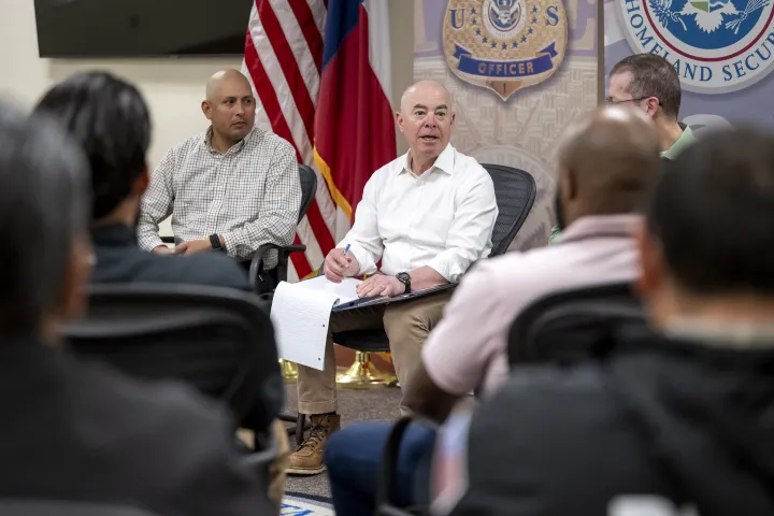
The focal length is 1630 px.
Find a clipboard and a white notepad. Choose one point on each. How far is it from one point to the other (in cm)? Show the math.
Clipboard: pixel (392, 299), depth ≈ 489.0 cm
White notepad: pixel (307, 316), depth ≈ 490.6 cm
Difference in the image plane ≈ 26.0 cm
Depth difference = 490.6 - 489.0 = 1.6 cm
Straight-line distance = √(difference in the image plane² + depth difference²) = √(26.0² + 1.6²) = 26.0 cm
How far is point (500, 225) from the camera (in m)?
5.30
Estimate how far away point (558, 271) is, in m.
3.31
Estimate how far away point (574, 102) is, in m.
5.68
